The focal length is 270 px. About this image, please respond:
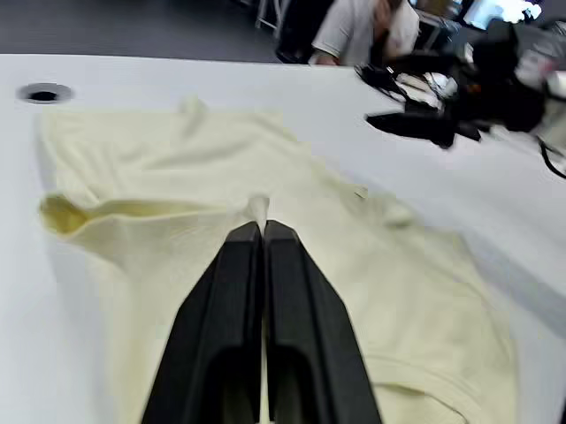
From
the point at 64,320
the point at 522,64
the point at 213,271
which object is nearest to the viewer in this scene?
the point at 213,271

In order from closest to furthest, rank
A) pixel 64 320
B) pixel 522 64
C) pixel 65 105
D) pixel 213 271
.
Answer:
pixel 213 271 → pixel 64 320 → pixel 522 64 → pixel 65 105

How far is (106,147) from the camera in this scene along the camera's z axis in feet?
0.955

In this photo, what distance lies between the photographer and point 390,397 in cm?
18.0

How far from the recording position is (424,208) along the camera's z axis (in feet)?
1.278

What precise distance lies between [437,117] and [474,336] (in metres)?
0.220

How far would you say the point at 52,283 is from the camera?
0.586 ft

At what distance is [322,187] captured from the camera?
1.177ft

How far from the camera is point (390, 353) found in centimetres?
20.4

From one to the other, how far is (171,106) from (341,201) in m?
0.289

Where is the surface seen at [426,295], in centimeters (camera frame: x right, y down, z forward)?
(14.0, 6.9, 26.1)

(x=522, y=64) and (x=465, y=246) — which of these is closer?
(x=522, y=64)

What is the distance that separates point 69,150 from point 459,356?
408mm

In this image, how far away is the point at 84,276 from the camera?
186 millimetres

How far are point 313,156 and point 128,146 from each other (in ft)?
0.818

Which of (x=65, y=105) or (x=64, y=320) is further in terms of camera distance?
(x=65, y=105)

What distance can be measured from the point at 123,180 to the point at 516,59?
383mm

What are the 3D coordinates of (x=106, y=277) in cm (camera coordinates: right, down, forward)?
(-12.4, 3.8, 18.9)

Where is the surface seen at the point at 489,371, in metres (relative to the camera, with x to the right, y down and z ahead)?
(0.166, 0.118, 0.214)

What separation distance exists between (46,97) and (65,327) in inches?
12.88

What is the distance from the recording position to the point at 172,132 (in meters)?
0.347

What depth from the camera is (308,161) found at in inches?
15.83
